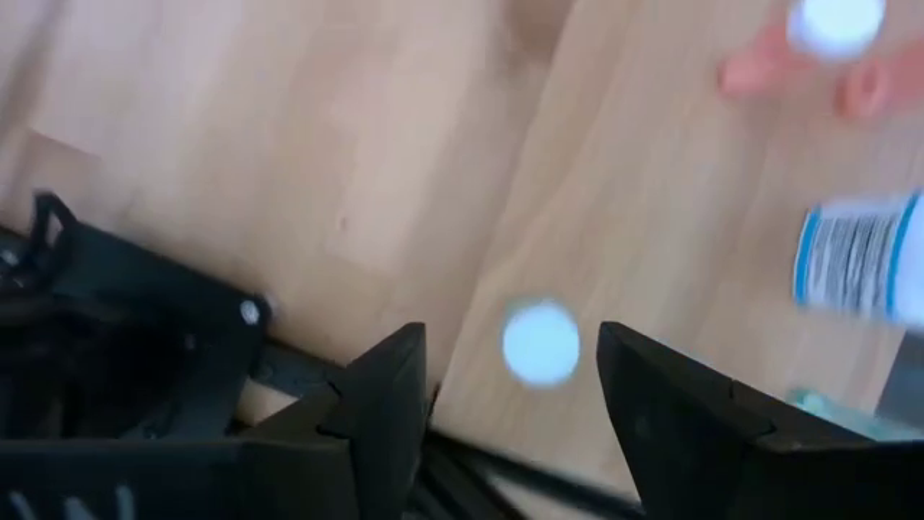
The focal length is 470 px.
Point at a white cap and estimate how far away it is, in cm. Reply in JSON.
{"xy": [542, 341], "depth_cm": 21.6}
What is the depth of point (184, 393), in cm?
24.9
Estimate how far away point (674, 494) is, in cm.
7.0
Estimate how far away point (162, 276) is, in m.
0.249
